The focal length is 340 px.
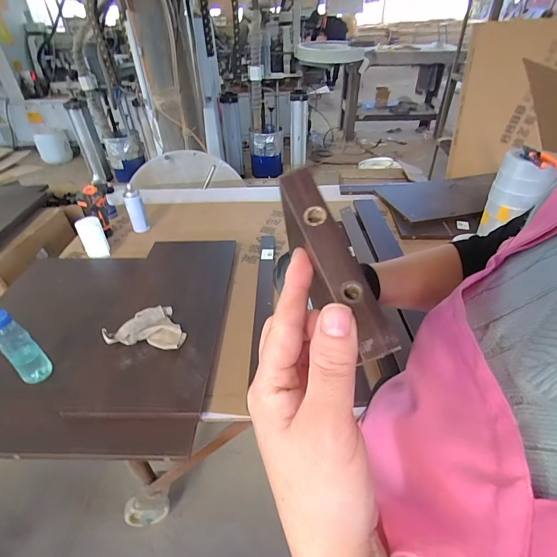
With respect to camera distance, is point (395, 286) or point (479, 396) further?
point (395, 286)

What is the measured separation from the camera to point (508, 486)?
0.506ft

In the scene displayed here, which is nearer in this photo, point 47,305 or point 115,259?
point 47,305

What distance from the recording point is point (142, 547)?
43.06 inches

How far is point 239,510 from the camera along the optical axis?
116.1 centimetres

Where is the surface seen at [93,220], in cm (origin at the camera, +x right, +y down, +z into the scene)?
(-66.6, -20.9, 124.2)

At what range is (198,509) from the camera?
1.159 meters

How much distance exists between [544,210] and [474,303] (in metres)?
0.081

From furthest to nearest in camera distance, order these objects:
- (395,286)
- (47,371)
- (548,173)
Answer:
(548,173)
(47,371)
(395,286)

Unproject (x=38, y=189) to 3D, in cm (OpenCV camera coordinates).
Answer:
(-119.3, -44.2, 171.3)

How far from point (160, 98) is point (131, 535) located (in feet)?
6.257

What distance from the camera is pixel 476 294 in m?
0.259

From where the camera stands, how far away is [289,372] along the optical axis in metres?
0.177

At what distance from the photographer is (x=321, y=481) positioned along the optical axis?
0.460ft

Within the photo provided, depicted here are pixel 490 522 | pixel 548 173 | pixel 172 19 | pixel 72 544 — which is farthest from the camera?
pixel 172 19

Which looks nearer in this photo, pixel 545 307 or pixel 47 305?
pixel 545 307

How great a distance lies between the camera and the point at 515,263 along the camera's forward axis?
0.805 feet

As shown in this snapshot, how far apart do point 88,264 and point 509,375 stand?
1.311 metres

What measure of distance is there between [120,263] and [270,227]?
58.9 centimetres

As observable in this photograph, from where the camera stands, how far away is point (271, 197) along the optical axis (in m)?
1.817

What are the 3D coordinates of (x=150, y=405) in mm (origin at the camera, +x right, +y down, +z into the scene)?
(-278, 277, 749)

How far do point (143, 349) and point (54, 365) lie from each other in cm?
22.9

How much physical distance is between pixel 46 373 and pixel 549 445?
994mm
